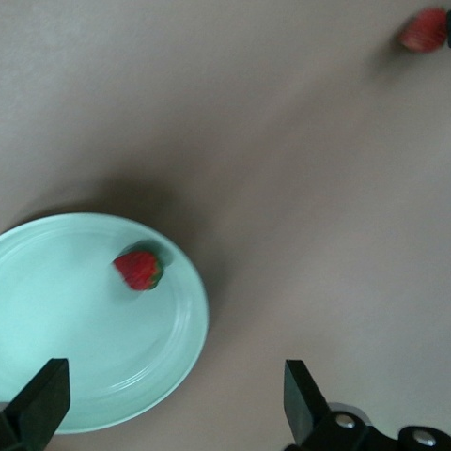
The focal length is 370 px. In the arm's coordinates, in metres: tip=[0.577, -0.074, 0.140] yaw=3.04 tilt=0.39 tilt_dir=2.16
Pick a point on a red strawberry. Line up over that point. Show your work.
Red strawberry: at (140, 268)
Going straight down, the gripper lands at: (145, 253)
Offset right in the picture ≈ -0.005 m
Offset up in the picture ≈ -0.010 m
Picture right, in the arm's axes = (cos(yaw), sin(yaw)) = (cos(3.04), sin(3.04)) = (-0.995, 0.101)
Picture up, in the arm's axes = (-sin(yaw), cos(yaw)) = (-0.101, -0.995)
Move = offset right × picture right + offset up × picture up = -0.005 × (-0.995, 0.101) + (-0.010) × (-0.101, -0.995) = (0.006, 0.009) m
Goal = tip + move = (0.577, -0.074) + (0.006, 0.009) = (0.583, -0.065) m
Length of the move = √(0.006² + 0.009²) = 0.011 m
Lined up already (within 0.02 m)? 0.011 < 0.02, so yes
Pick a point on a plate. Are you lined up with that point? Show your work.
Plate: at (42, 295)
Going straight down, the gripper lands at: (145, 253)
Offset right in the picture ≈ -0.081 m
Offset up in the picture ≈ -0.033 m
Picture right, in the arm's axes = (cos(yaw), sin(yaw)) = (cos(3.04), sin(3.04)) = (-0.995, 0.101)
Picture up, in the arm's axes = (-sin(yaw), cos(yaw)) = (-0.101, -0.995)
Move = offset right × picture right + offset up × picture up = -0.081 × (-0.995, 0.101) + (-0.033) × (-0.101, -0.995) = (0.084, 0.025) m
Goal = tip + move = (0.577, -0.074) + (0.084, 0.025) = (0.661, -0.049) m
Length of the move = √(0.084² + 0.025²) = 0.088 m
Lined up (within 0.02 m)? 0.088 ≥ 0.02, so no
